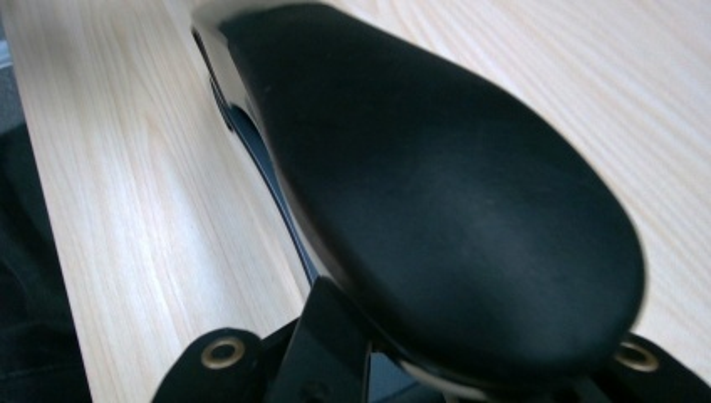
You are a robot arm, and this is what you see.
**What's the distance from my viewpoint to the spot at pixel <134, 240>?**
19.8 centimeters

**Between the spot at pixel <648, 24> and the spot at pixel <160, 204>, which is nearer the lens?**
the spot at pixel <160, 204>

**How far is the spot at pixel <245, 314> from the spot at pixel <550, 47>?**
26.1 centimeters

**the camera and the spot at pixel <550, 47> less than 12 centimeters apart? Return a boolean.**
false

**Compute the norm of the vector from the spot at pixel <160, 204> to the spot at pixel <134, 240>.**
2.4 centimeters

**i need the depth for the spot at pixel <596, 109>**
23.2 centimeters

